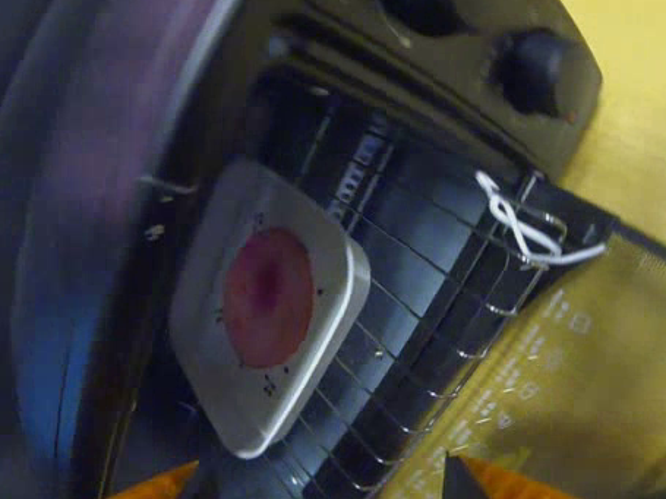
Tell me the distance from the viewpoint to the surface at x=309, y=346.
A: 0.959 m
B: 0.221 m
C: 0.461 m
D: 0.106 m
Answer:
B: 0.221 m
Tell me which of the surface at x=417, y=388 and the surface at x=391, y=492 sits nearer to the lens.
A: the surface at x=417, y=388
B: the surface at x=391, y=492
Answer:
A: the surface at x=417, y=388
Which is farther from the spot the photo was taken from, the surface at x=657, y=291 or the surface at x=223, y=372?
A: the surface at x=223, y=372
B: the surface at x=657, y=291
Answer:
A: the surface at x=223, y=372
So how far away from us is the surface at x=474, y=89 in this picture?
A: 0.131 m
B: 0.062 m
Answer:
A: 0.131 m
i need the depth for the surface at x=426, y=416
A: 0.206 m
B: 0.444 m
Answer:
A: 0.206 m
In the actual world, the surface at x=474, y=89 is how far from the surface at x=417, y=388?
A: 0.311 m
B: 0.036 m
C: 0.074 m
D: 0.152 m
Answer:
D: 0.152 m
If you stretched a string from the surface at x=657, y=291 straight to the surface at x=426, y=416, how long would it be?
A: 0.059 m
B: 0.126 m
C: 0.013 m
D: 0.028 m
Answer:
B: 0.126 m
